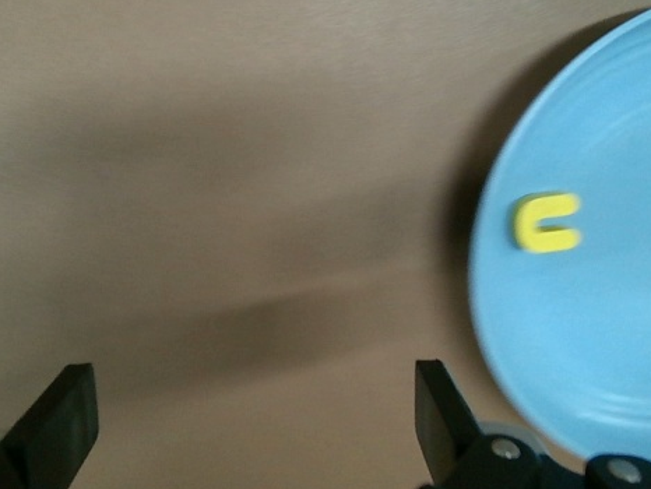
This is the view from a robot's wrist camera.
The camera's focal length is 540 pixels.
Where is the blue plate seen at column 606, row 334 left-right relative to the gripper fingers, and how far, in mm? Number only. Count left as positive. -147
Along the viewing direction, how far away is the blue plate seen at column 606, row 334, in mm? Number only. 231
